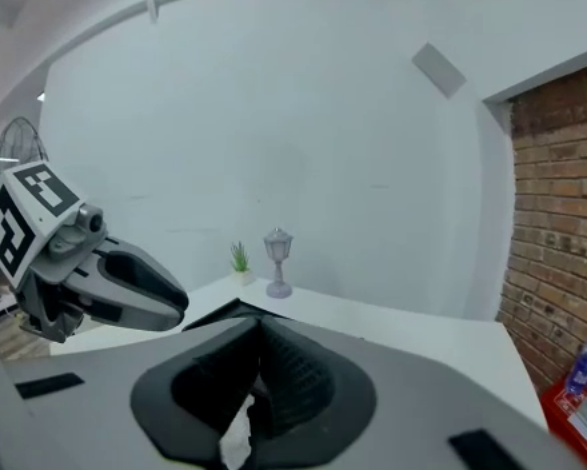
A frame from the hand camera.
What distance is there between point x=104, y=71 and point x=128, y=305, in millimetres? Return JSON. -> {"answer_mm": 1614}
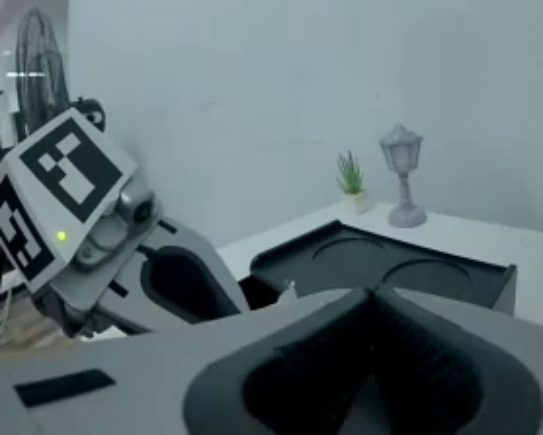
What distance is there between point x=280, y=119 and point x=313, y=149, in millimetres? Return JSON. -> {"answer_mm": 160}
